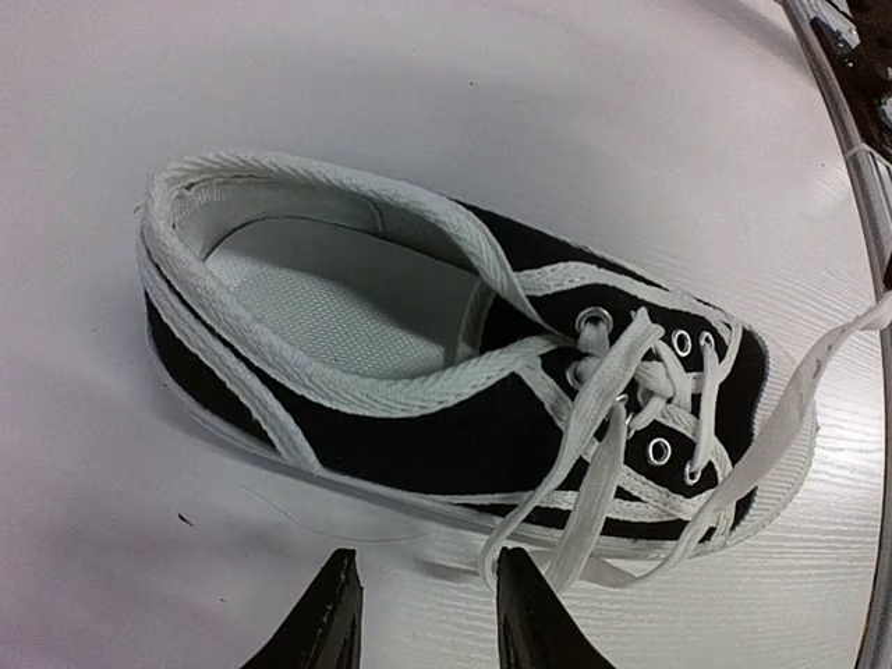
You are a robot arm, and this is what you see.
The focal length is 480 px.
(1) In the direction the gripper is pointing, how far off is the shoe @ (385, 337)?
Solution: 0.052 metres
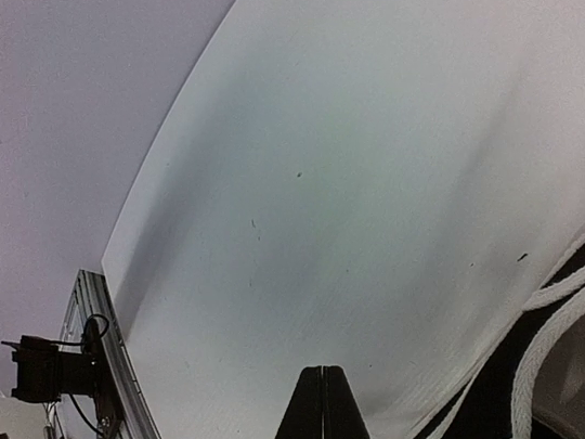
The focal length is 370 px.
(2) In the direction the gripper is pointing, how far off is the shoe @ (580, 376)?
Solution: 0.020 metres
